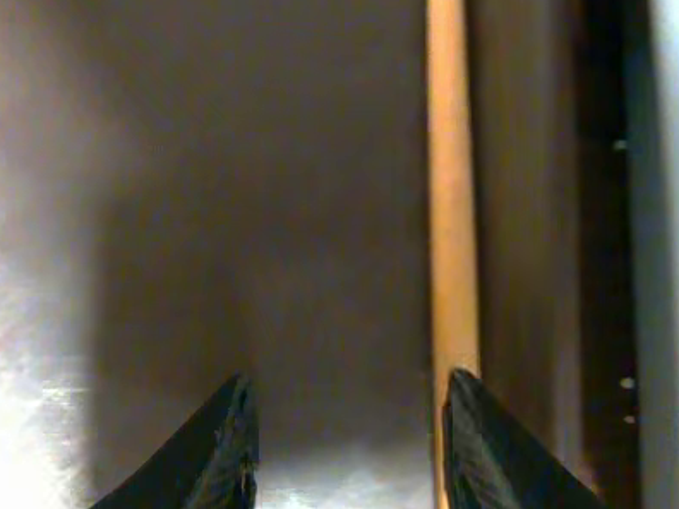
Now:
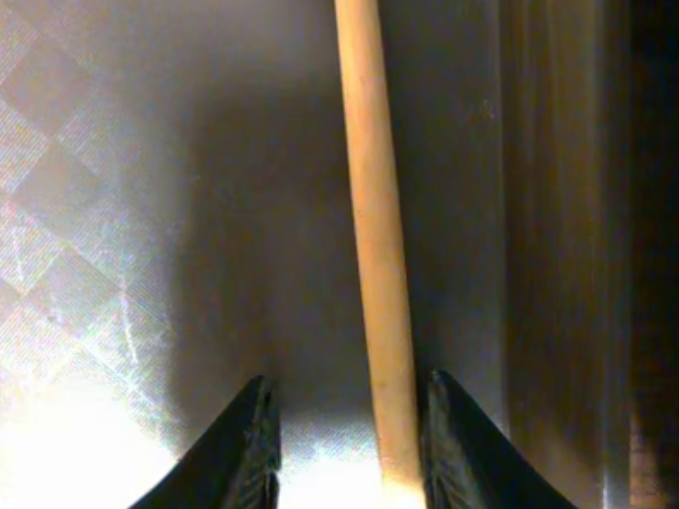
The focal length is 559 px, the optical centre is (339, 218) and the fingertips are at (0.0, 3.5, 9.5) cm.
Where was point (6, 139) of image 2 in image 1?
out of view
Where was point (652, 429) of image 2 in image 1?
[589, 462]
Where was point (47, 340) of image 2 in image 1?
[9, 392]
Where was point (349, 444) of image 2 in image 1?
[321, 494]
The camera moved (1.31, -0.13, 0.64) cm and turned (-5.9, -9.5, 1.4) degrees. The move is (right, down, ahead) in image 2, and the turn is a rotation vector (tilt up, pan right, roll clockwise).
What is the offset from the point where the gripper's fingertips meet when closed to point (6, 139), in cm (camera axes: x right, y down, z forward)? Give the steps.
In image 1: out of view, so can't triangulate
Estimated depth ≈ 9.5 cm
Right of the camera = (x - centre x) · depth / focal length = (6 - 339) · 9.5 / 559 = -5.7 cm
Down from the camera = (y - centre y) · depth / focal length = (139 - 218) · 9.5 / 559 = -1.3 cm
From the fingertips = (right, down, depth) - fingertips = (-5.7, -1.3, 9.5) - (0.0, 3.5, 9.5) = (-5.7, -4.8, 0.0) cm
If I closed now, would that point be between the fingertips? no
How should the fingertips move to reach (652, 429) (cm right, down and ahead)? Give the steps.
In image 1: (589, 462)
Lens distortion: small
Corrected for the turn = (589, 462) rotated by (5.9, 9.5, -1.4) degrees = (703, 408)
Disparity in x = 703 - 652 = 51 px
Pixels from centre = 703 - 339 = 364 px
Depth = (focal length · move right - pixels from centre · move ahead) / disparity = (559 · 1.31 - 364 · 0.64) / 51 = (732.29 - 232.96) / 51 = 499.33 / 51 = 9.8 cm
Right of the camera = (x - centre x) · depth / focal length = (652 - 339) · 9.8 / 559 = 5.5 cm
Down from the camera = (y - centre y) · depth / focal length = (429 - 218) · 9.8 / 559 = 3.7 cm
From the fingertips = (right, down, depth) - fingertips = (5.5, 3.7, 9.8) - (0.0, 3.5, 9.5) = (5.5, 0.2, 0.3) cm
If I closed now, would that point be between the fingertips? no
